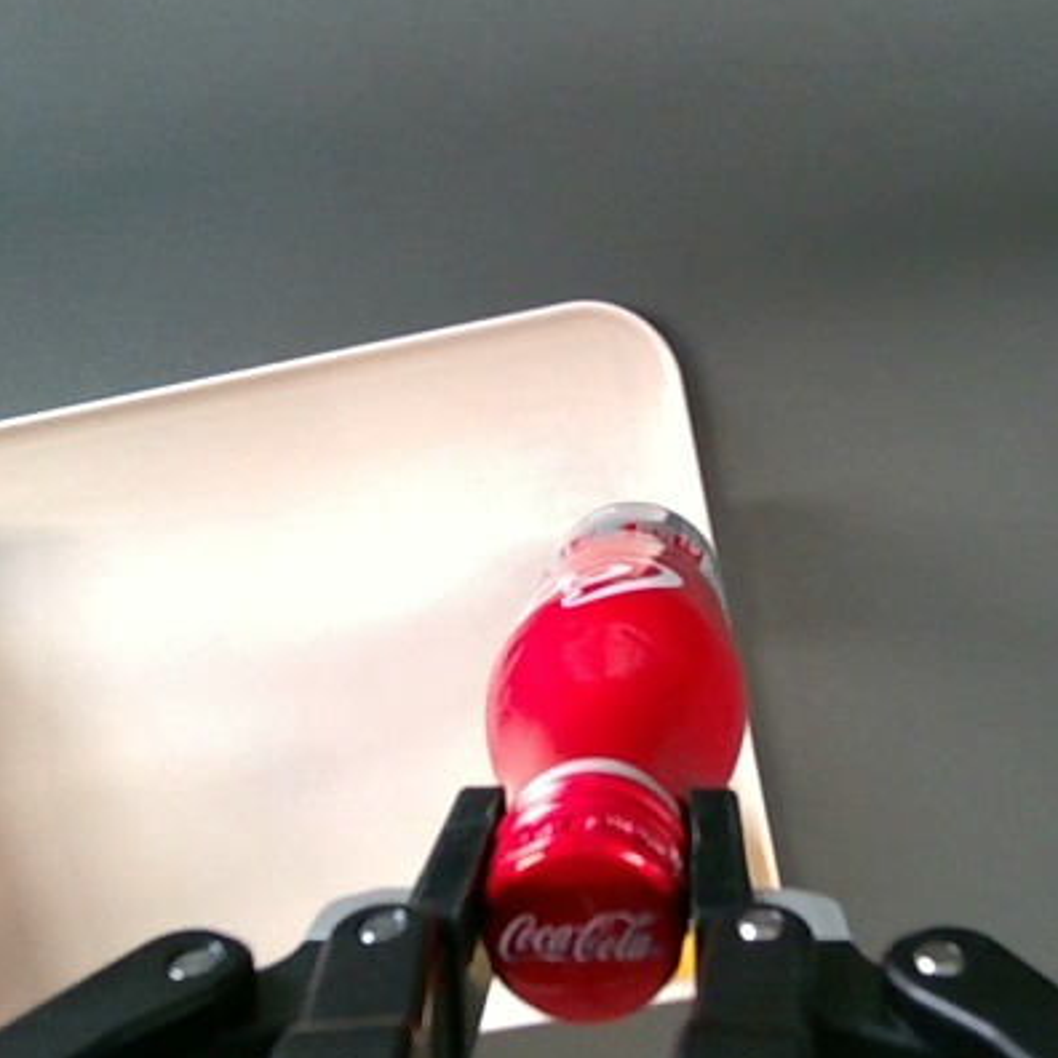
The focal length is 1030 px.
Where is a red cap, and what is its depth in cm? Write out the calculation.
Pixel: (586, 877)
Opposite edges: (586, 762), (586, 1021)
Apparent size = 1021 - 762 = 259 px
True size: about 3.1 cm
Depth = focal length * true size / apparent size = 1030 * 3.1 / 259 = 12.3 cm
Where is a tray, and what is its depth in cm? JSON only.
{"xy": [217, 605], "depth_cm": 38.7}
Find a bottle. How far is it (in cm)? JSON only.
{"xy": [615, 690], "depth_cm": 16.6}
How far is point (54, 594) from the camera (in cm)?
38.9
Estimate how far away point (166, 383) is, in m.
0.380
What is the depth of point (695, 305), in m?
0.373
